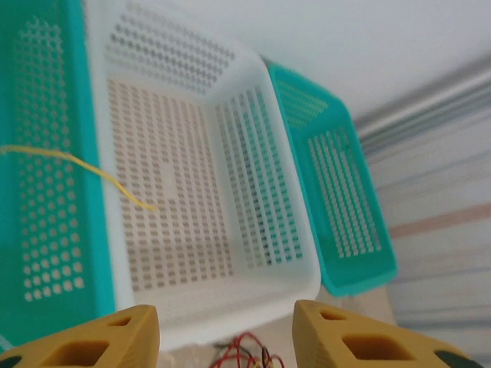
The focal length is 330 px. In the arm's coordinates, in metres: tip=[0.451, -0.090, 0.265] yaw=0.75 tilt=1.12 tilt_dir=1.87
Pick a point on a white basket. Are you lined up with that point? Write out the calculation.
White basket: at (192, 135)
Going straight down, the gripper lands at: (15, 347)
Error right in the picture ≈ 0.151 m
Error up in the picture ≈ 0.281 m
Picture right, in the arm's axes = (cos(yaw), sin(yaw)) = (cos(0.75), sin(0.75)) = (0.732, 0.682)
Picture up, in the arm's axes = (-sin(yaw), cos(yaw)) = (-0.682, 0.732)
Move = error right × picture right + error up × picture up = 0.151 × (0.732, 0.682) + 0.281 × (-0.682, 0.732) = (-0.081, 0.309) m
Target = tip + move = (0.451, -0.090) + (-0.081, 0.309) = (0.370, 0.219) m
Distance to move = √((-0.081)² + 0.309²) = 0.319 m
Lined up (within 0.02 m)? 0.319 ≥ 0.02, so no
